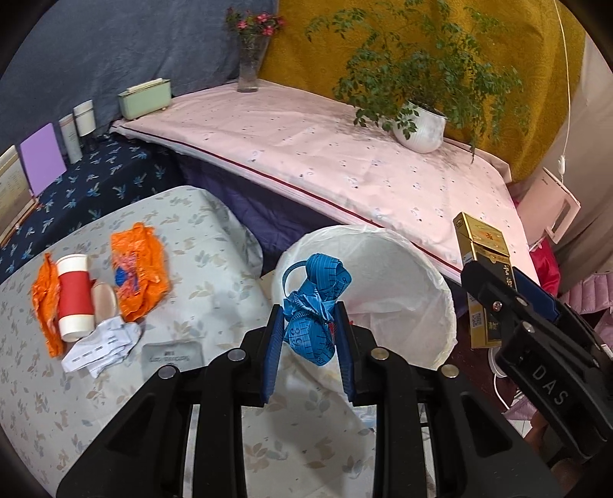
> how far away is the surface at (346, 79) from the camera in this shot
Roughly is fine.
Approx. 53 cm.
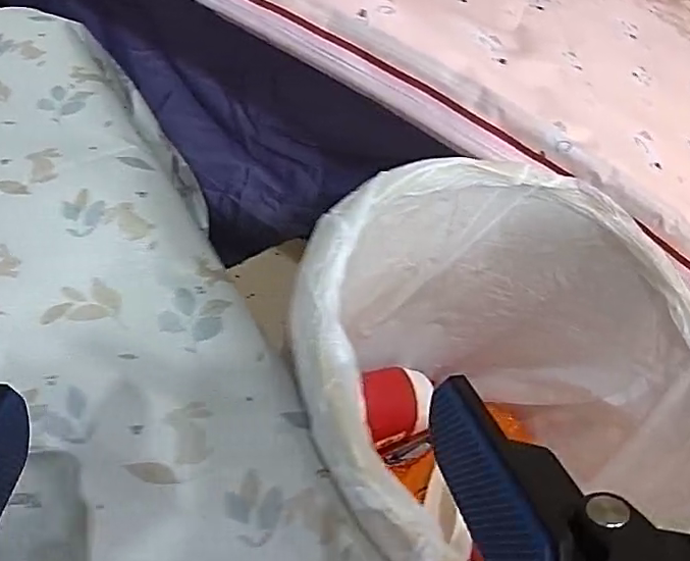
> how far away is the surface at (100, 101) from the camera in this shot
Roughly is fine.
Approx. 32 cm.
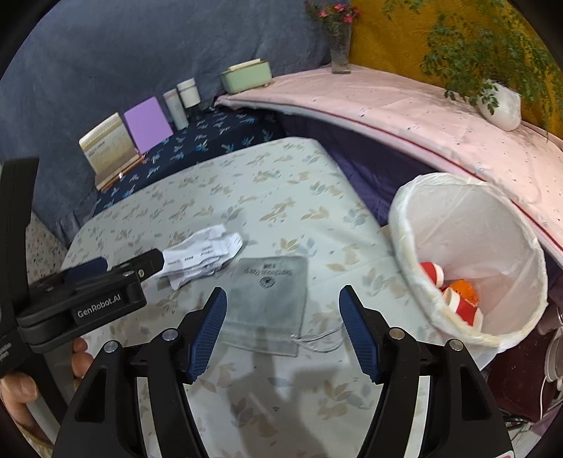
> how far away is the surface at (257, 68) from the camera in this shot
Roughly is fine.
Approx. 66 cm.
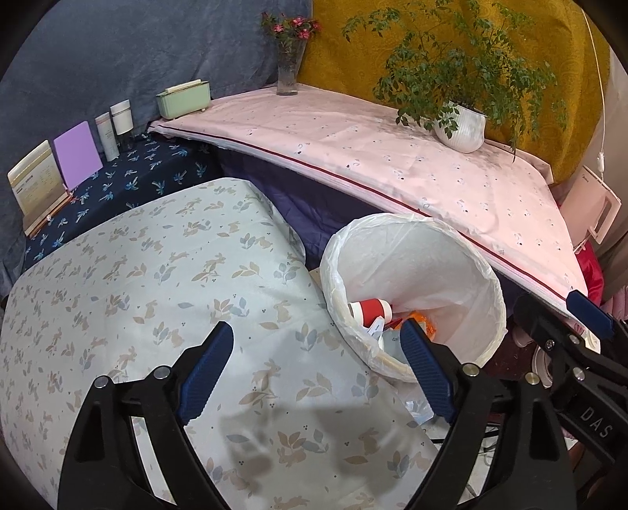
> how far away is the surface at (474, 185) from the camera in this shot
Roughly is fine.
Approx. 42 cm.
